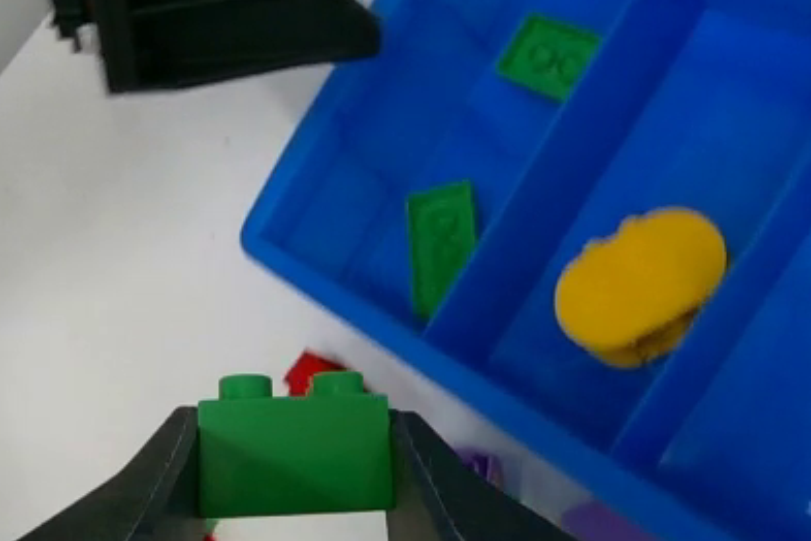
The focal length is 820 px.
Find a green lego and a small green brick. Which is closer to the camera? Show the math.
Green lego: pixel (308, 455), depth ≈ 13.1 cm
Small green brick: pixel (442, 213), depth ≈ 37.9 cm
Depths: 13.1 < 37.9
Closer to the camera: green lego
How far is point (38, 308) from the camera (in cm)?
55.3
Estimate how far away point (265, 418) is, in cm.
13.2
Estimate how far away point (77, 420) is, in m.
0.502
